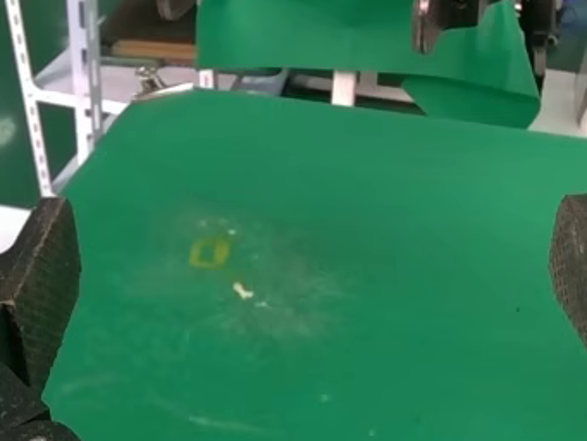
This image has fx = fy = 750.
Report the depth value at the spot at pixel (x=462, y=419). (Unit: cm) 52.3 cm.
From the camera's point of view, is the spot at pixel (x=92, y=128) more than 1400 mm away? No.
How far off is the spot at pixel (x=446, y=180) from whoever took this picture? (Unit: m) 0.759 m.
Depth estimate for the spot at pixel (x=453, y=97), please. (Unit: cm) 145.3 cm.
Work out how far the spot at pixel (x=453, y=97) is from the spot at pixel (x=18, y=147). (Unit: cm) 142.4 cm.
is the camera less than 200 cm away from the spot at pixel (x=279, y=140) Yes.
